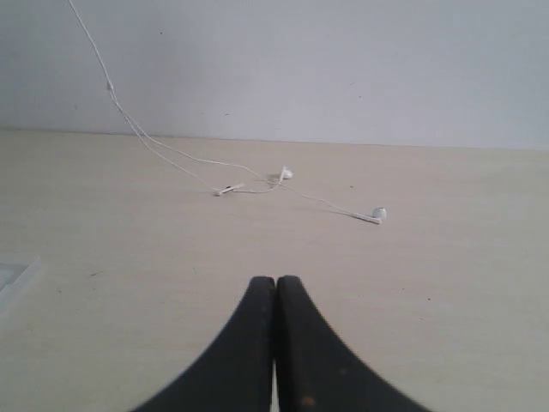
Must the end effector translate rightward to align with the earbuds at (377,214)?
Yes.
For the case at (16,275), what's the left/right correction for the gripper?
24.5 centimeters left, roughly.
how far in front of the tool tip is the case at (16,275), along the approach
25.9 centimeters.
how far do I still have to push forward to be even with the earbuds at (377,214)
The earbuds at (377,214): 37.0 centimeters.
